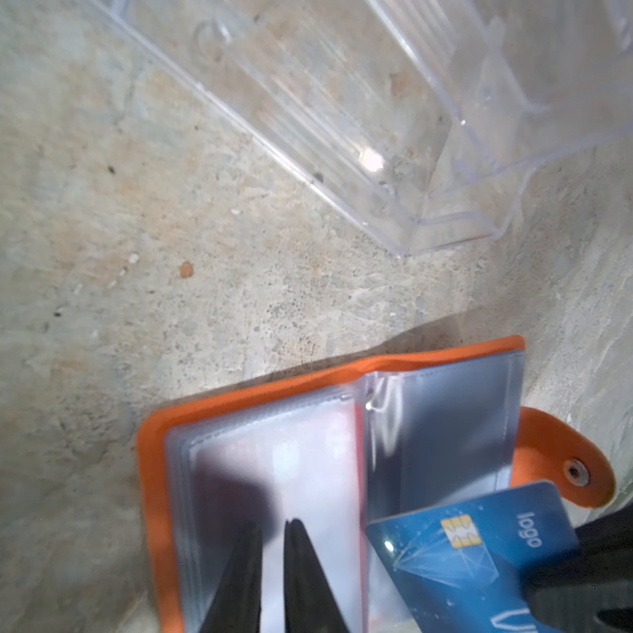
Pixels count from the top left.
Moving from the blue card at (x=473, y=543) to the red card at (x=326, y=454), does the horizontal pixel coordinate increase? no
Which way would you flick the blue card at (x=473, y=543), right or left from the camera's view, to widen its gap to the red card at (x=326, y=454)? right
